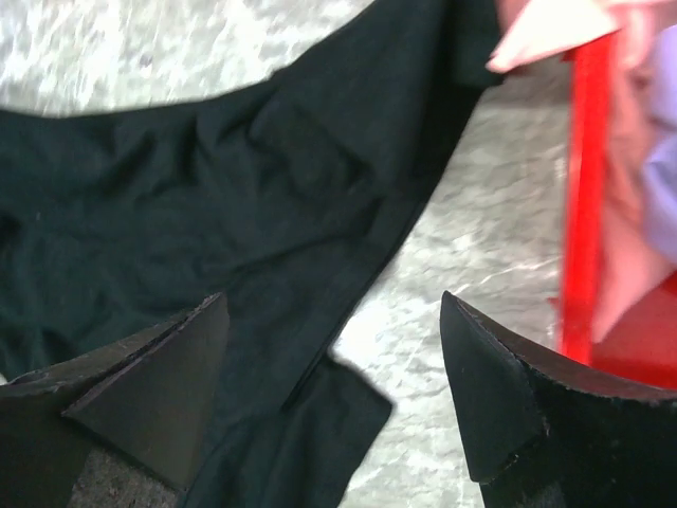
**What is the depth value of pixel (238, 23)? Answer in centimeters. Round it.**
30 centimeters

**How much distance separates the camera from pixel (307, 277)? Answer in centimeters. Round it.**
31 centimeters

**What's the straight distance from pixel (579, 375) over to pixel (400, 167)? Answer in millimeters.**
186 millimeters

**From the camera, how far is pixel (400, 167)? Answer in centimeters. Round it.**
25 centimeters

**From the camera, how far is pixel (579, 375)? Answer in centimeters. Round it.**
8 centimeters

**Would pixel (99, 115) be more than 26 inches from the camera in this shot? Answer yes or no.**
no

